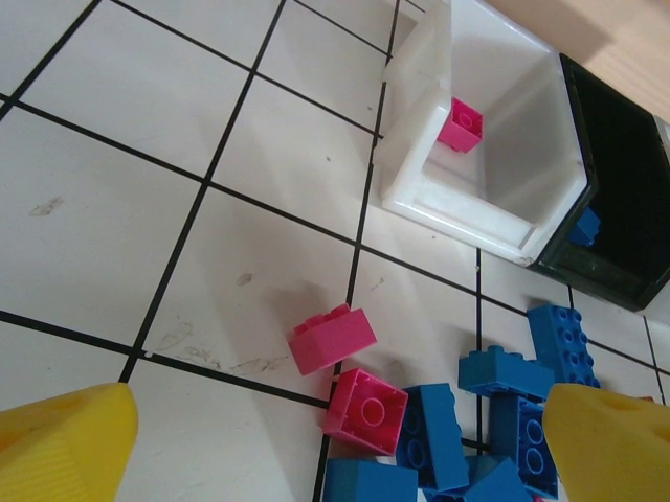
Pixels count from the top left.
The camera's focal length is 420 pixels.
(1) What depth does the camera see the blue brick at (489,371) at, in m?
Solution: ~0.237 meters
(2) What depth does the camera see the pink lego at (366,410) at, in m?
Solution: ~0.203 meters
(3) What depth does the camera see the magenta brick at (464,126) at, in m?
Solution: ~0.330 meters
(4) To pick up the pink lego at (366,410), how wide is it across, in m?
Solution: ~0.036 meters
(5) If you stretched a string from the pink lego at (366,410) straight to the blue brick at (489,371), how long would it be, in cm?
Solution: ~8.1 centimeters
